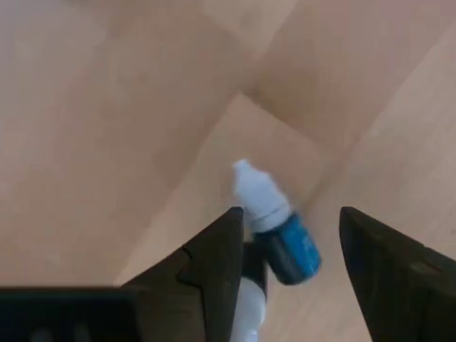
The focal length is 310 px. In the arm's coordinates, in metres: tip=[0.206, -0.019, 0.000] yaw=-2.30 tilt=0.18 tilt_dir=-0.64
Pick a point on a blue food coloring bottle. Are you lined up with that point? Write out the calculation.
Blue food coloring bottle: pixel (276, 228)
Going straight down, the gripper lands at: (287, 220)
Offset right in the picture ~ -0.004 m
Offset up in the picture ~ 0.000 m
Picture right, in the arm's axes = (cos(yaw), sin(yaw)) = (cos(-2.30), sin(-2.30)) = (-0.666, -0.746)
Picture up, in the arm's axes = (-sin(yaw), cos(yaw)) = (0.746, -0.666)
Move = offset right * picture right + offset up * picture up = -0.004 * (-0.666, -0.746) + 0.000 * (0.746, -0.666) = (0.003, 0.003) m
New position = tip + move = (0.206, -0.019) + (0.003, 0.003) = (0.209, -0.016) m
Distance to move = sqrt(0.003**2 + 0.003**2) = 0.004 m
Lined up (within 0.02 m)? 0.004 < 0.02, so yes
